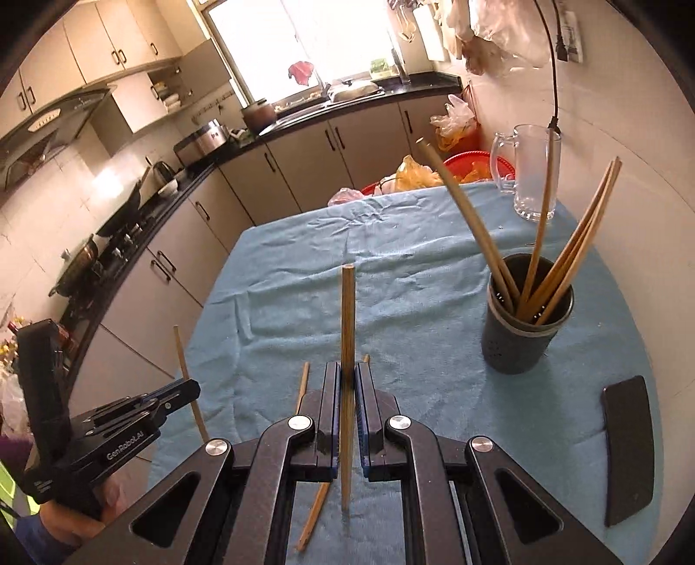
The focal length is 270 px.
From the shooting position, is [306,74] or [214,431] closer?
[214,431]

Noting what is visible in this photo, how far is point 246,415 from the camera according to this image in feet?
0.988

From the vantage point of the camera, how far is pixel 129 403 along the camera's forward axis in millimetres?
164

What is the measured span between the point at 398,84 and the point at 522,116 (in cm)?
105.1

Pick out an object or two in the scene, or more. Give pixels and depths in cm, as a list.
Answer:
- dark grey holder [517,348]: 19.1 cm

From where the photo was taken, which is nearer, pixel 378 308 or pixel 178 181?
pixel 378 308

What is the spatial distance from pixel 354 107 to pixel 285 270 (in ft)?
3.585

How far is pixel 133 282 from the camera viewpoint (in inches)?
31.48

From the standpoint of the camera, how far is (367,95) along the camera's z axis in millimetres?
1090

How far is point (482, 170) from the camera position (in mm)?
708

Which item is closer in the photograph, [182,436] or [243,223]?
[182,436]

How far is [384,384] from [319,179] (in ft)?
4.532

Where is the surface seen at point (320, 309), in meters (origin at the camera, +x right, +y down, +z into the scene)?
(-0.031, 0.012, 0.373)

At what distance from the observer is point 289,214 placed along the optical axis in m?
1.607

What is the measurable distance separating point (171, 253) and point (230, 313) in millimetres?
848

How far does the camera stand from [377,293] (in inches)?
14.11

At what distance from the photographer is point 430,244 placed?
378mm

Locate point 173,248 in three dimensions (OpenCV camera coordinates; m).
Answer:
(-0.766, -0.240, 1.024)
